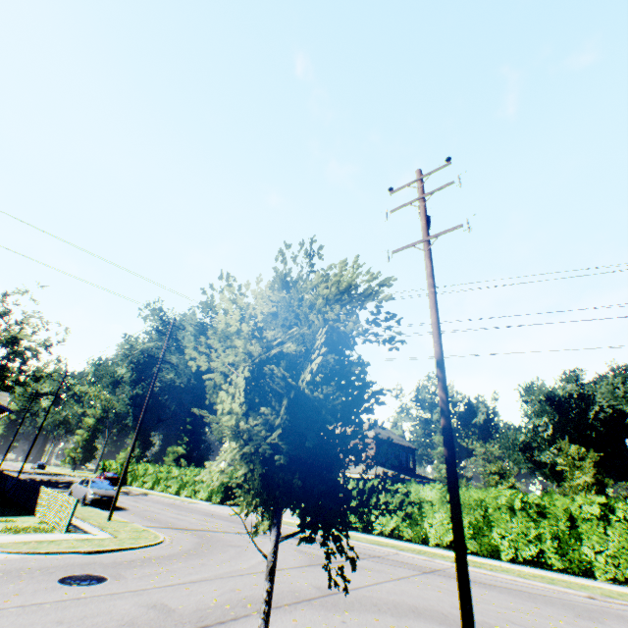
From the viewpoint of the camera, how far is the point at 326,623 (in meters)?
6.99

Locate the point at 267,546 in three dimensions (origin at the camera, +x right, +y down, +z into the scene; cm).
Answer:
(-213, 1059, 1433)

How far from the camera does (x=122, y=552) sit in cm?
1106

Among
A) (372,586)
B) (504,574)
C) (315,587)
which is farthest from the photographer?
(504,574)

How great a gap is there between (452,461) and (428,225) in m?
6.35

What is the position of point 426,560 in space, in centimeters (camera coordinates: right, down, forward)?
(523, 1148, 1461)

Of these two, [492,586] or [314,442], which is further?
[492,586]

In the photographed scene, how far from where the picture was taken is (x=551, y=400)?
5338 centimetres

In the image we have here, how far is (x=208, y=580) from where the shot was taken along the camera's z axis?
356 inches

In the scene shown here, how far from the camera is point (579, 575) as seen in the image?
47.6 feet

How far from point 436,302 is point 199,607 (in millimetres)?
9121

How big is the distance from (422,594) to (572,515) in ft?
33.0

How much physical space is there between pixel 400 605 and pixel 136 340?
71069mm

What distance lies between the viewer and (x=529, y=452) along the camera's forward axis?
52.8 m

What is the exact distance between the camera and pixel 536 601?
10008mm

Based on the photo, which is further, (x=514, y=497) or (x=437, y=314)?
(x=514, y=497)

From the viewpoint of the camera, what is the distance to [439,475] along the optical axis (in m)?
71.7

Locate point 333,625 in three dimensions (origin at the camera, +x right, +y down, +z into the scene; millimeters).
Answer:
(422, 6868, 6922)

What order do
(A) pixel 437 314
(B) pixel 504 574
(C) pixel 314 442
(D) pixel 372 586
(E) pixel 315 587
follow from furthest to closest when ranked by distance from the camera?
1. (B) pixel 504 574
2. (D) pixel 372 586
3. (E) pixel 315 587
4. (A) pixel 437 314
5. (C) pixel 314 442

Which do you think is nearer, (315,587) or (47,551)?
(315,587)

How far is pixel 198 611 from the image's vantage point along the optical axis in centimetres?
703

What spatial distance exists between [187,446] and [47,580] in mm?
58625

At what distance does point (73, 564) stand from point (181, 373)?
190ft
